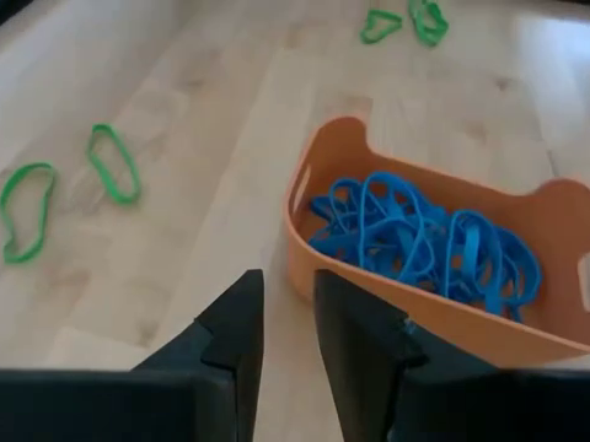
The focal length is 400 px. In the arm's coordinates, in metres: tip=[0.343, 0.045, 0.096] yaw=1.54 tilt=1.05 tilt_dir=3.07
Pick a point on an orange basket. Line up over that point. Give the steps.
Orange basket: at (559, 216)
Spot straight below the gripper: (257, 403)
Gap right in the picture ~ 0.161 m
Gap up in the picture ~ 0.086 m
Picture right, in the arm's axes = (cos(yaw), sin(yaw)) = (cos(1.54), sin(1.54)) = (0.031, 1.000)
Picture up, in the arm's axes = (-sin(yaw), cos(yaw)) = (-1.000, 0.031)
Move = gap right * picture right + gap up * picture up = 0.161 * (0.031, 1.000) + 0.086 * (-1.000, 0.031) = (-0.081, 0.164) m
New position = tip + move = (0.343, 0.045) + (-0.081, 0.164) = (0.262, 0.209) m
Distance to move = sqrt((-0.081)**2 + 0.164**2) = 0.183 m
Lined up before the move (within 0.02 m)? 0.183 >= 0.02, so no
